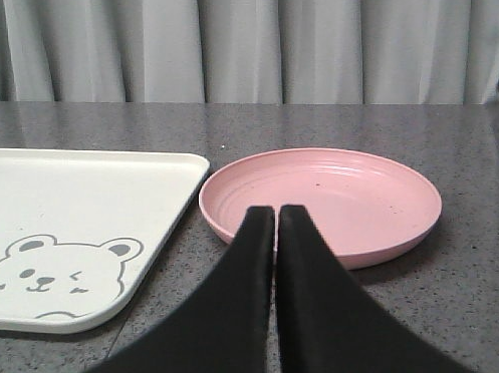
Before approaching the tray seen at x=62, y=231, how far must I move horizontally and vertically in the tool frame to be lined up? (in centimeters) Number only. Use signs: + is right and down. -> [-17.3, +16.2]
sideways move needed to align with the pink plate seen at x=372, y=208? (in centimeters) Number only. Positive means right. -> +8.7
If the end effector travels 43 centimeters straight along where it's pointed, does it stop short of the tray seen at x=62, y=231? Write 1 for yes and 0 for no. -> 0
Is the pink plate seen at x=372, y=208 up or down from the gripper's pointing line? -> down
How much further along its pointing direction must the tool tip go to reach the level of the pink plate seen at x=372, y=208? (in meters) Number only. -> 0.281
